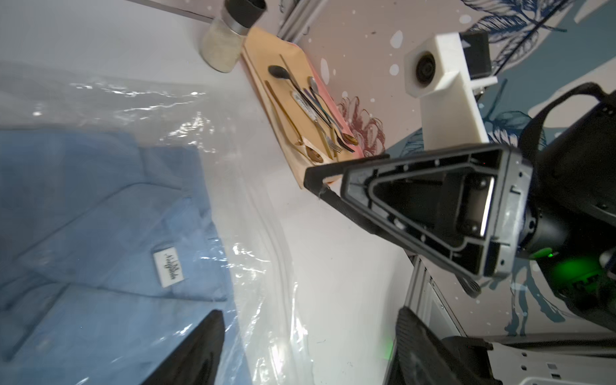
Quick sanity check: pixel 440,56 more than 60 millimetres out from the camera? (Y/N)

Y

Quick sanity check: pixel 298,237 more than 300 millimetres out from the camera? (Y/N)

Y

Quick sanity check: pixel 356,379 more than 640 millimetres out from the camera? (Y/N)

N

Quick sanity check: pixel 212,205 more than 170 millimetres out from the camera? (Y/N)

Y

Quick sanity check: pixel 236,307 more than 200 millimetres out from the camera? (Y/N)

Y

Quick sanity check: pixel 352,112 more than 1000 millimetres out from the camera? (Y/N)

N

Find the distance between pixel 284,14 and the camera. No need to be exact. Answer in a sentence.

The range from the camera to pixel 284,14 is 630 millimetres.

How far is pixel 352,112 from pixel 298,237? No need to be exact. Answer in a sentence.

The real-world distance between pixel 352,112 and pixel 298,237 is approximately 428 millimetres.

